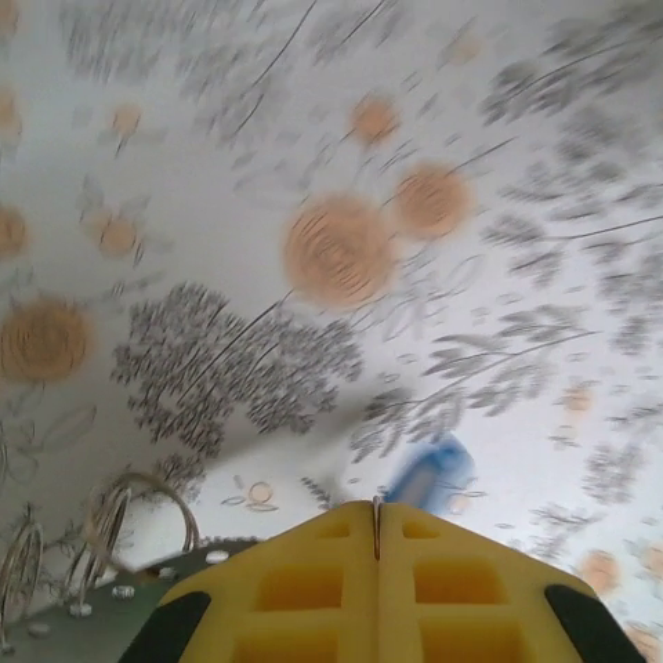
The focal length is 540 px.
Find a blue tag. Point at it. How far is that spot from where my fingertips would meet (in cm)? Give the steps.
Where the fingertips would meet: pixel (376, 529), depth ≈ 9.4 cm
Blue tag: pixel (442, 468), depth ≈ 20.4 cm
Forward = object depth - fingertip depth = 20.4 - 9.4 = 11.0 cm
Right of the fingertips ≈ 2.7 cm
Down from the fingertips ≈ 1.7 cm
Straight-line distance = √(forward² + right² + down²) = √(11.0² + 2.7² + 1.7²) = 11.5 cm
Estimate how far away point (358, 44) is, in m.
0.208
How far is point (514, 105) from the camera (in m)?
0.219
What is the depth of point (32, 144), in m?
0.184
